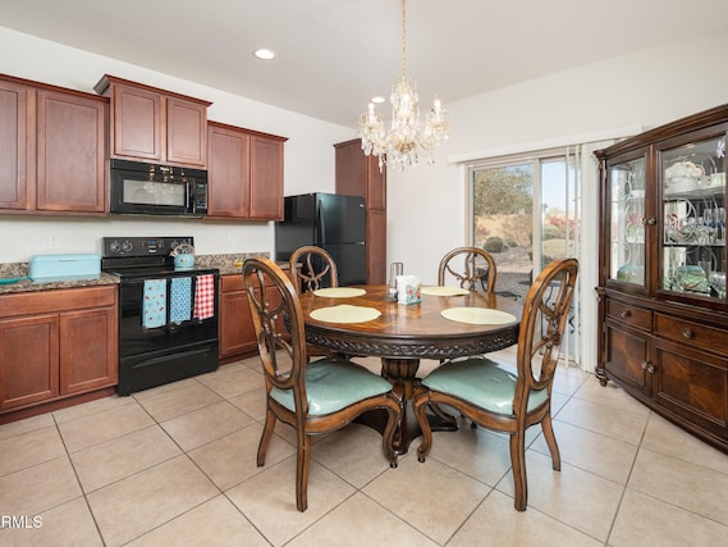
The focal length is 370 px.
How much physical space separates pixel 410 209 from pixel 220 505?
12.0ft

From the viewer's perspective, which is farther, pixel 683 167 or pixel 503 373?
pixel 683 167

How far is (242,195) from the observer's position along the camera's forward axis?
3.65 metres

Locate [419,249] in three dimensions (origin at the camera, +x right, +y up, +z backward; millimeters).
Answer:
(659, 292, -4501)

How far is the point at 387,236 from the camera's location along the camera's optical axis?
4797 mm

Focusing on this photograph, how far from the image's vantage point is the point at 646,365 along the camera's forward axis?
247cm

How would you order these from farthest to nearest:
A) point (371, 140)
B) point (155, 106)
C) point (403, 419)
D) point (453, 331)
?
point (155, 106)
point (371, 140)
point (403, 419)
point (453, 331)

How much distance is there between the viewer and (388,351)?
160 cm

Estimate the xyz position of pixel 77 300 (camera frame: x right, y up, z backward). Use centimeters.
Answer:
(-194, -18, -250)

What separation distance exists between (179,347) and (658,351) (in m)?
3.39

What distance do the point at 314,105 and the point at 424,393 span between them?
3485mm

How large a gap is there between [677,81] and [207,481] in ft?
13.3

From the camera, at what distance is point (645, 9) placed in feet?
8.03

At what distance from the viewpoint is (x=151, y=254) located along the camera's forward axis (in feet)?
10.6

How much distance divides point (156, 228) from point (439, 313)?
2.72m

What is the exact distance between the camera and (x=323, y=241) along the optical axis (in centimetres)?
382

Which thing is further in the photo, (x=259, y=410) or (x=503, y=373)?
(x=259, y=410)

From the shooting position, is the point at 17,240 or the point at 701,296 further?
the point at 17,240

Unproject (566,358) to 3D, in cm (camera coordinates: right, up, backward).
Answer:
(180, -75, -335)

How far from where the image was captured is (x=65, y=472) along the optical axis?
6.03 feet

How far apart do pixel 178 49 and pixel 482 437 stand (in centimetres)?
355

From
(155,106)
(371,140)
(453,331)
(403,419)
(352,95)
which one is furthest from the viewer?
(352,95)

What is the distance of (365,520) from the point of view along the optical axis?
154 centimetres
